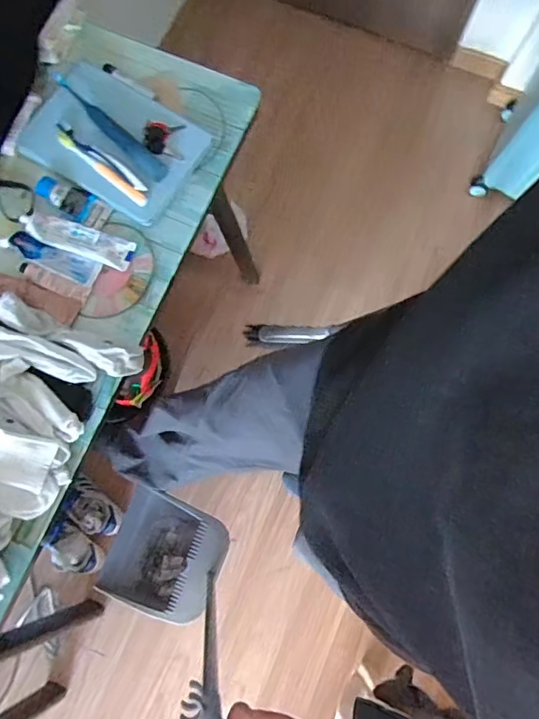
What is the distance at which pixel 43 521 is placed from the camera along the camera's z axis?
0.724 metres

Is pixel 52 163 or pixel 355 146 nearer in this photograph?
pixel 52 163

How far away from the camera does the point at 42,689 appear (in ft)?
4.159

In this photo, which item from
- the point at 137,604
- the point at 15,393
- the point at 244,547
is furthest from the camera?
the point at 244,547

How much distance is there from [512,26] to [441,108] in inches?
12.24

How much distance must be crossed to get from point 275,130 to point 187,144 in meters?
1.157

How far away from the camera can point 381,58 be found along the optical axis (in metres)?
1.777

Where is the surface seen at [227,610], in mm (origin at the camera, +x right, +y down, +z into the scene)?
(-113, 684, 1404)

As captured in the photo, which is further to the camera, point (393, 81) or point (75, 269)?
point (393, 81)

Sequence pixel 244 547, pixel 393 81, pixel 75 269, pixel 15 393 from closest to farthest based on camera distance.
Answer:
pixel 15 393, pixel 75 269, pixel 244 547, pixel 393 81

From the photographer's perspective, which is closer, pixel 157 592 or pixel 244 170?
pixel 157 592

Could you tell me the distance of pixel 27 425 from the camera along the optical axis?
726 mm

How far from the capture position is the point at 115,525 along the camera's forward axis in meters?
1.378

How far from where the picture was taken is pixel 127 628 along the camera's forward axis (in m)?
1.400

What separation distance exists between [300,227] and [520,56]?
91.1 cm

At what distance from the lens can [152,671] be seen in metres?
1.376

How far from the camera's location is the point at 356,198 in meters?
2.014

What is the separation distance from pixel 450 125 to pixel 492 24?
31.8 cm

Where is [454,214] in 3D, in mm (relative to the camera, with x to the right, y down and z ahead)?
(725, -569, 2024)

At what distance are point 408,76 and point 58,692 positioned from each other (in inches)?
84.65

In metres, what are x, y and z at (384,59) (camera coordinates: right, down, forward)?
(0.395, -1.032, 1.775)

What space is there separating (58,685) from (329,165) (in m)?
1.846

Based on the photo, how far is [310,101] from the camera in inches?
72.61
